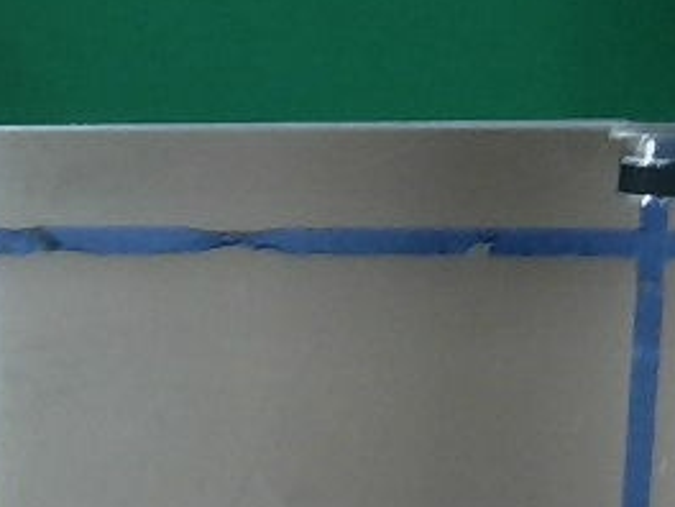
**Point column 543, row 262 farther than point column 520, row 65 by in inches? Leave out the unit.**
3.5

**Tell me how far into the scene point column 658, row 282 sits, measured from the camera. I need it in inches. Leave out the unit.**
16.7

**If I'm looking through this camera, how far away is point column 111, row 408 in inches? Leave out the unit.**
16.5

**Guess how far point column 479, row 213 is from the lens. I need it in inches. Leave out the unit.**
16.3

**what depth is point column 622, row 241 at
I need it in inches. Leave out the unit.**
16.6

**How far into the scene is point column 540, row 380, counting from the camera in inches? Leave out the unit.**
16.9

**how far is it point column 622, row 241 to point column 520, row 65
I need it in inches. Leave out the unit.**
4.4

